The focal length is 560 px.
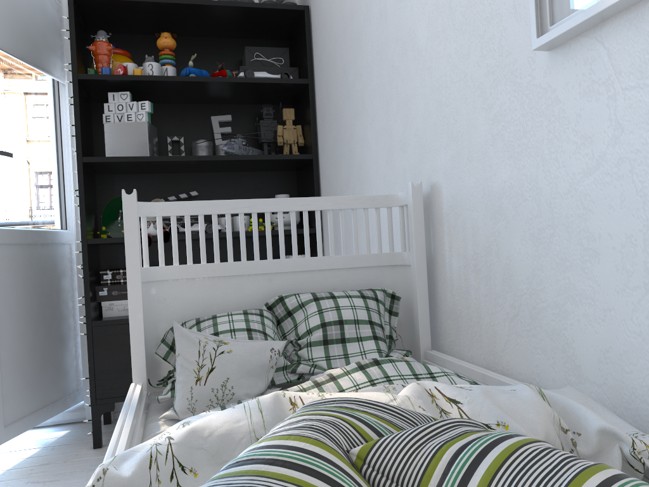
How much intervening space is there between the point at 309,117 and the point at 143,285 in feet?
4.18

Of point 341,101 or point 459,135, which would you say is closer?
point 459,135

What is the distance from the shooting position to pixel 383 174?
5.27 feet

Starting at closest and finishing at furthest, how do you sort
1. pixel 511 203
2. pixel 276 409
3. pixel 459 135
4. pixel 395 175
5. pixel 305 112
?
pixel 276 409 → pixel 511 203 → pixel 459 135 → pixel 395 175 → pixel 305 112

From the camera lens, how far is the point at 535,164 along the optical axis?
0.93m

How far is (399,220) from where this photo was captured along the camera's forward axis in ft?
4.94

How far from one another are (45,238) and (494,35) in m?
1.95

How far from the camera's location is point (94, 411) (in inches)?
81.2

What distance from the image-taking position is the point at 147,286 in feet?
4.10

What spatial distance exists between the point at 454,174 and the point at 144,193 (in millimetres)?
1629

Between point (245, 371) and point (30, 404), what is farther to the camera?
point (30, 404)

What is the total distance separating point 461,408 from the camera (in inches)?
23.3

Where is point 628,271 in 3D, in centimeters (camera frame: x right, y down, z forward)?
(41, 3, 75)

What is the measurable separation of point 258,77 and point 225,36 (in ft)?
1.27

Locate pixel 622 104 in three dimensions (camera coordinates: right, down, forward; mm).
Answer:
(395, -191, 745)

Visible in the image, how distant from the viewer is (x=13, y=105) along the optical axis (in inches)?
84.8

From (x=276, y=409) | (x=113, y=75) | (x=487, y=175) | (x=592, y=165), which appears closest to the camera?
(x=276, y=409)

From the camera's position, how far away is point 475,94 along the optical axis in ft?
3.62

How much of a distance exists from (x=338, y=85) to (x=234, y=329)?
1134 mm

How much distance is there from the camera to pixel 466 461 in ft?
1.33

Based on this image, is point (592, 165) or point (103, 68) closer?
point (592, 165)

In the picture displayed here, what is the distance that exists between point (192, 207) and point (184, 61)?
4.72 feet

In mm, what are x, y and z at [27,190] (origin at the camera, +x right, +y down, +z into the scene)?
(-1168, -226, 2210)
